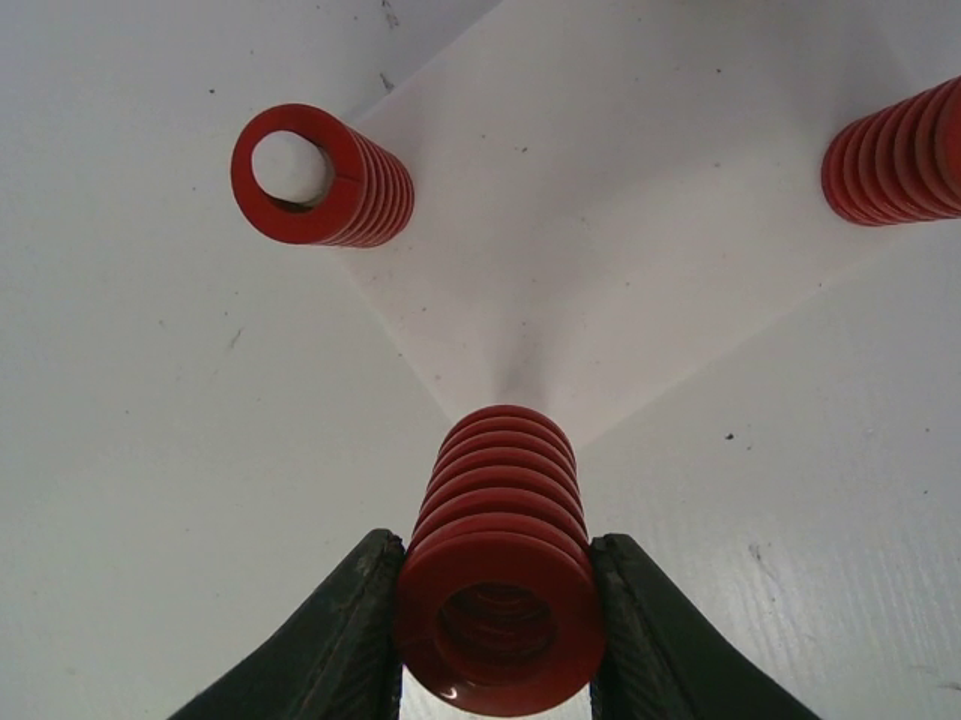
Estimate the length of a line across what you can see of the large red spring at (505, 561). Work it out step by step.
True span ≈ 2.6 cm
Edge pixels: (400, 579), (588, 547)
Span in the image = √((588 − 400)² + (579 − 547)²) = 191 px
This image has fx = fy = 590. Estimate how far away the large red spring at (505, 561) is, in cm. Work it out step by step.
Depth = focal length × true span / span in the image = 590 × 2.6 / 191 = 8.0 cm
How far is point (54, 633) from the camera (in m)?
0.228
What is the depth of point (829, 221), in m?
0.170
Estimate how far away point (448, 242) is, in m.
0.180
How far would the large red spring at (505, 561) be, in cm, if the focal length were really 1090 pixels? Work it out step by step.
Depth = focal length × true span / span in the image = 1090 × 2.6 / 191 = 14.8 cm
